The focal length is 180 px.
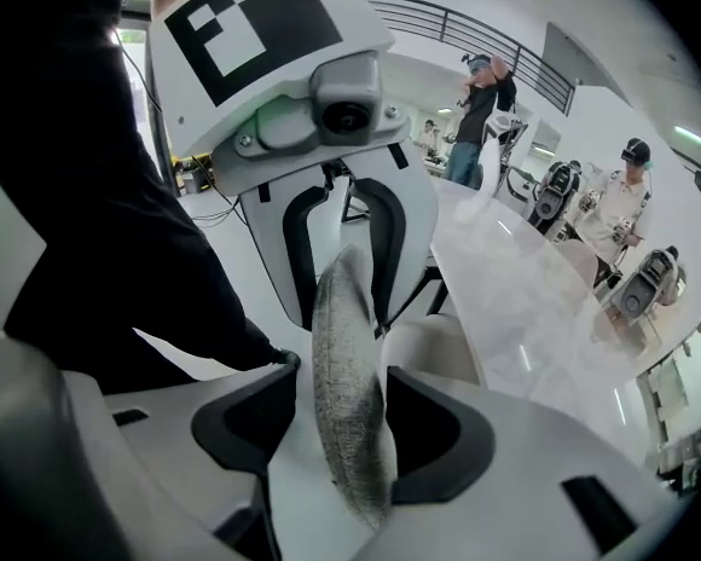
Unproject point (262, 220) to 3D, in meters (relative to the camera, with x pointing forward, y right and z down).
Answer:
(0.114, -0.060, -0.041)

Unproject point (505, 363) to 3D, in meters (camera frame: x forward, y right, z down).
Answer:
(0.164, 0.178, 0.095)

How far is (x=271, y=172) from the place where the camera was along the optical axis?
106 millimetres

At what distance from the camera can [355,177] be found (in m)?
0.111

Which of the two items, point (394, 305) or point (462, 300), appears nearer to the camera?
point (394, 305)

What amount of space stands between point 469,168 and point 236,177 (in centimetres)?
178.7

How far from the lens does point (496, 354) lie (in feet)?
0.561

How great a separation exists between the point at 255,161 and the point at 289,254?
7.1cm

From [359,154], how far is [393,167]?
0.025 meters

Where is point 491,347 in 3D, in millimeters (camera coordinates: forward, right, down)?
(177, 164, 79)

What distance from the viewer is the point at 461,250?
314 mm

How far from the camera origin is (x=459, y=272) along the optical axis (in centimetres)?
26.5

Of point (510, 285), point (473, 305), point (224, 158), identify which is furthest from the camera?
point (510, 285)

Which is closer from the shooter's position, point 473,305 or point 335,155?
point 335,155

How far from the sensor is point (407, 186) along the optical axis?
0.112 m

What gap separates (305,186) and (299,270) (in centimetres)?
5.7

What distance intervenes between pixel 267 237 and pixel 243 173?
0.050 metres

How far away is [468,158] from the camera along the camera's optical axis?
3.959ft

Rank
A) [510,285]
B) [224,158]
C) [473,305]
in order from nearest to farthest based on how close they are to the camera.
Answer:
[224,158] < [473,305] < [510,285]

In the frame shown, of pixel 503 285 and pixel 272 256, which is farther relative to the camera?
pixel 503 285

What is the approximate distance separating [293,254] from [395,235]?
71mm

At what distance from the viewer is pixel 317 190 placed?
11.4 cm

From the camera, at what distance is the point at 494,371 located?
156mm
